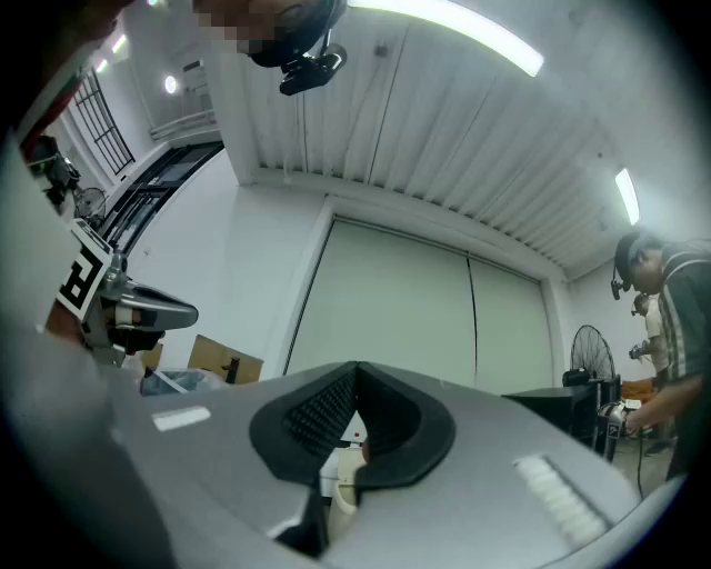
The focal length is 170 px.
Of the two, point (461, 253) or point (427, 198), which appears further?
point (461, 253)

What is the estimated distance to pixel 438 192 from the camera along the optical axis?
1602 millimetres

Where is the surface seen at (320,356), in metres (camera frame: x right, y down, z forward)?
(-0.287, 0.594, 1.235)

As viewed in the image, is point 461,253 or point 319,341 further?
point 461,253

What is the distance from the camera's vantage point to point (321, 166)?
158.8 centimetres

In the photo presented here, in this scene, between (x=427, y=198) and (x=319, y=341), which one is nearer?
(x=319, y=341)

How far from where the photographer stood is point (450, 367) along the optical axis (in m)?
1.313

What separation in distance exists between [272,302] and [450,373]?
163.1 centimetres

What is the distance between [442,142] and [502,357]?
2.247 meters

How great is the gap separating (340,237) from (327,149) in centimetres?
90.3

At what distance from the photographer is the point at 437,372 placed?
128.3 centimetres

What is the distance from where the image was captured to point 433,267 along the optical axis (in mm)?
1720

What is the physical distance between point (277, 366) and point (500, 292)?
2.496 meters

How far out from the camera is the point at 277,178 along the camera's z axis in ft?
5.266

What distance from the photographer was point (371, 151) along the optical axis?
1.346 metres

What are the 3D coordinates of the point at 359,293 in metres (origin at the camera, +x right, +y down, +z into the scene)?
(0.022, 0.117, 1.486)

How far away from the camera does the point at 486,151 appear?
3.449 ft
